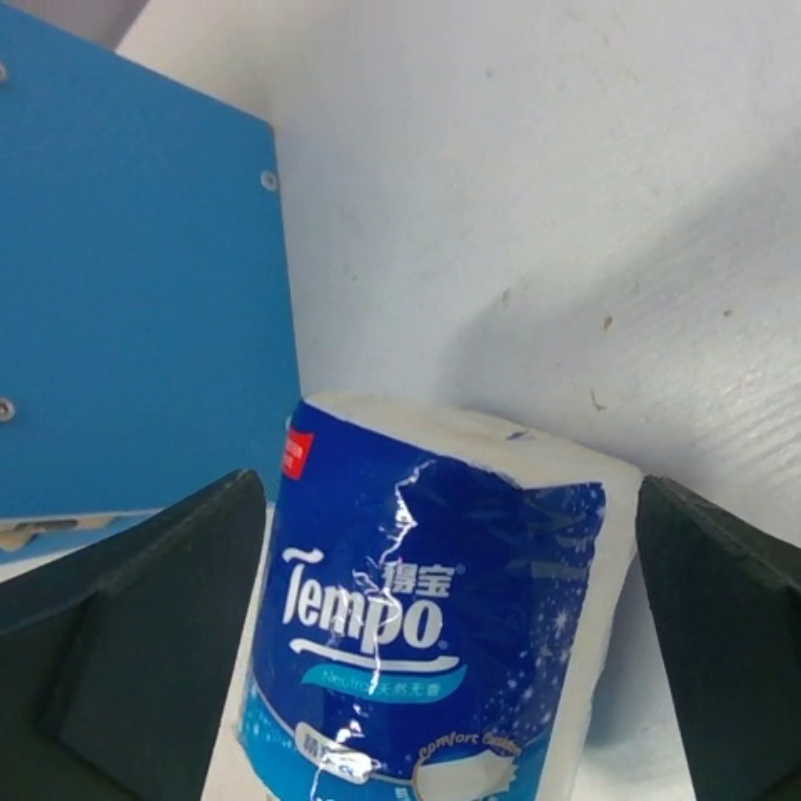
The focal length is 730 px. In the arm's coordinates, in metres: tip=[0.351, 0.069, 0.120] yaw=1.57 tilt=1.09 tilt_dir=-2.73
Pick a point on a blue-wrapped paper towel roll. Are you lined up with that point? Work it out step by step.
Blue-wrapped paper towel roll: pixel (451, 549)
Spot straight below the gripper: (540, 482)
Offset right in the image ≈ -0.015 m
Offset up in the image ≈ -0.016 m
Image right, in the arm's axes = (cos(yaw), sin(yaw)) = (cos(1.57), sin(1.57)) = (0.001, 1.000)
Image up, in the arm's axes = (-sin(yaw), cos(yaw)) = (-1.000, 0.001)
Move = offset right * image right + offset up * image up = -0.015 * (0.001, 1.000) + (-0.016) * (-1.000, 0.001) = (0.016, -0.015) m
Target = tip + move = (0.351, 0.069) + (0.016, -0.015) = (0.367, 0.054) m
Length of the move = sqrt(0.016^2 + (-0.015)^2) = 0.022 m
Lined up (within 0.02 m)? 0.022 >= 0.02, so no
